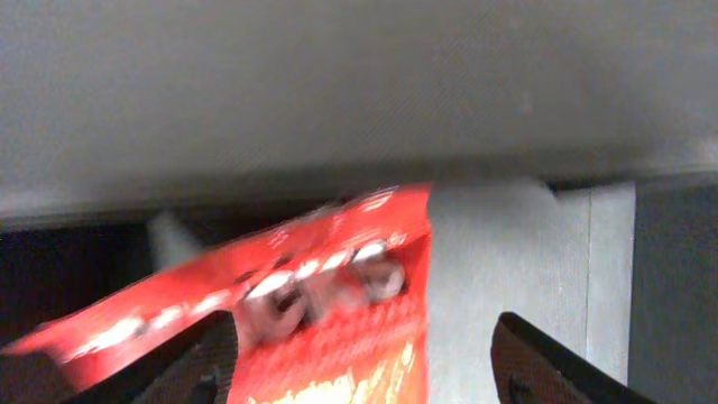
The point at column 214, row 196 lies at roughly 13.9 cm from the camera.
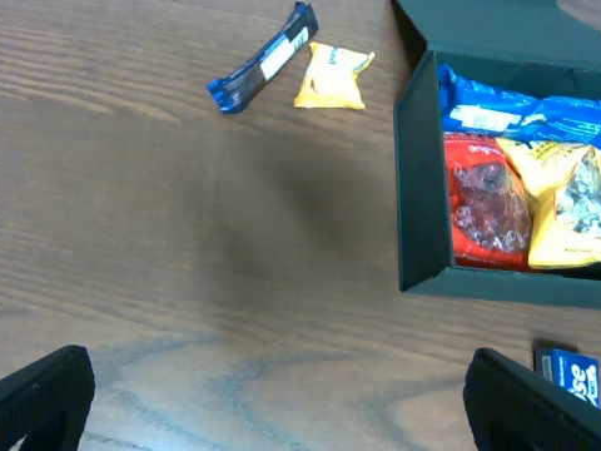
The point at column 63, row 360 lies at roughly 8.2 cm from the camera.
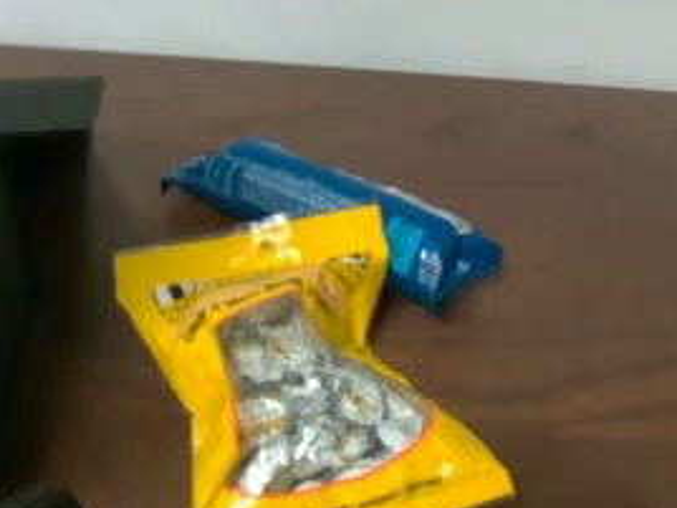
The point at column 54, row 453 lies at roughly 32.3 cm from the camera.
